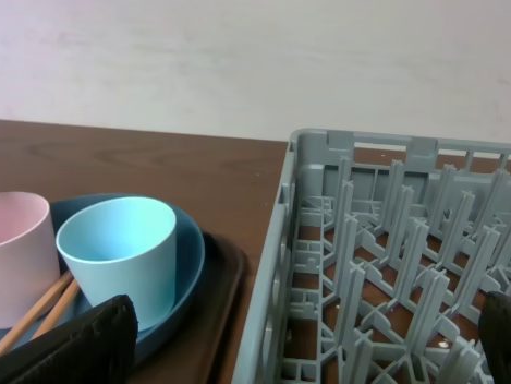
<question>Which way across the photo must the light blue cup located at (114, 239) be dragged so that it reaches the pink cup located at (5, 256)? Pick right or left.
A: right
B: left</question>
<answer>B</answer>
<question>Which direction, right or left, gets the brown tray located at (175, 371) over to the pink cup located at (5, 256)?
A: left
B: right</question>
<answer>A</answer>
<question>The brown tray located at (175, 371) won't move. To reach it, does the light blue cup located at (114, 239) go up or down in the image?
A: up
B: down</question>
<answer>B</answer>
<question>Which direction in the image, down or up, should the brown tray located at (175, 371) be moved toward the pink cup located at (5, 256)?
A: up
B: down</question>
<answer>A</answer>
